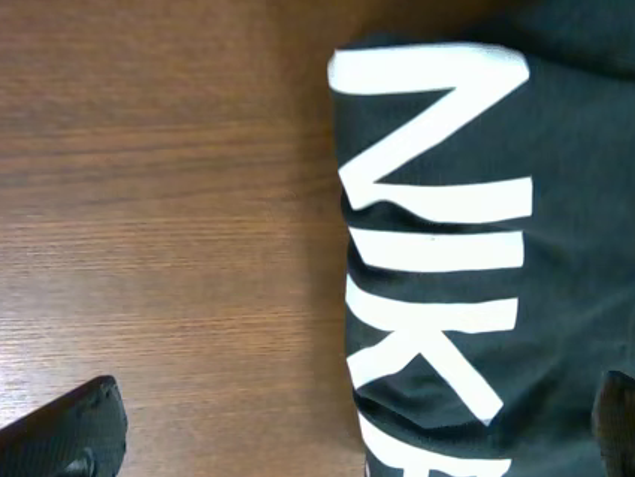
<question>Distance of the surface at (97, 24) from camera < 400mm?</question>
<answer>yes</answer>
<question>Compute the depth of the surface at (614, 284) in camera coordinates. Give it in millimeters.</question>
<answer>196</answer>
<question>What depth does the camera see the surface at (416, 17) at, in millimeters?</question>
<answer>201</answer>
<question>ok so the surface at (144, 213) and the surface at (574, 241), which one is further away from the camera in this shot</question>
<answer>surface at (144, 213)</answer>
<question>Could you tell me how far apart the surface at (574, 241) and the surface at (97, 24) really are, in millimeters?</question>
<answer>207</answer>
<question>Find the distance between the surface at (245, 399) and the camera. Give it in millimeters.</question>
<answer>250</answer>
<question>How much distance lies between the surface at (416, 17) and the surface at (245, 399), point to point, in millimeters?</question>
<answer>198</answer>
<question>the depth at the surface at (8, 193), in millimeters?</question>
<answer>211</answer>
